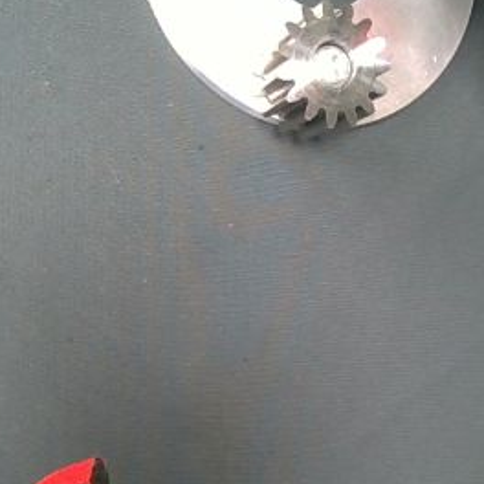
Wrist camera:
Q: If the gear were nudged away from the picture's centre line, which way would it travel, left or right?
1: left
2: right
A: 2
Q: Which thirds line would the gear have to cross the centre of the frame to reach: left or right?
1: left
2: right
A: 1
